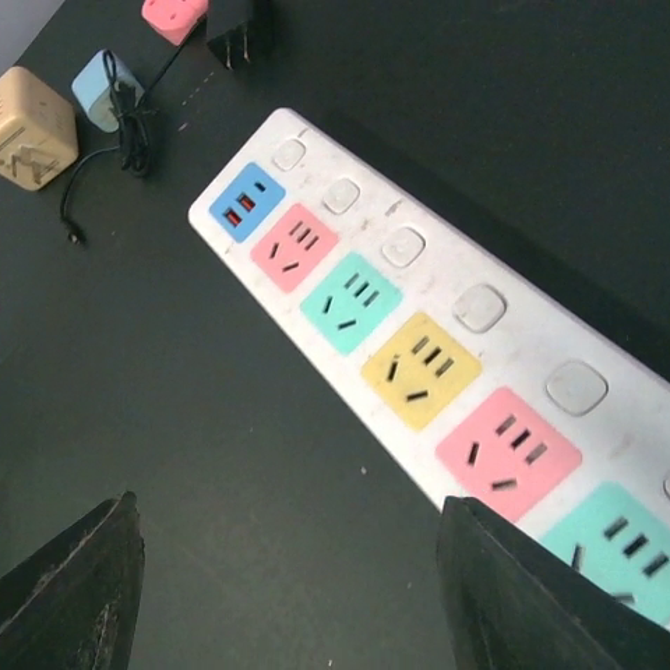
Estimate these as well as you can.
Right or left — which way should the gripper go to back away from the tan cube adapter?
Right
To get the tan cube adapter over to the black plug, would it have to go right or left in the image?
Right
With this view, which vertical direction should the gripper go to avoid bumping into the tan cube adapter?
Down
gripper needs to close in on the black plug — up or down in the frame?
Up
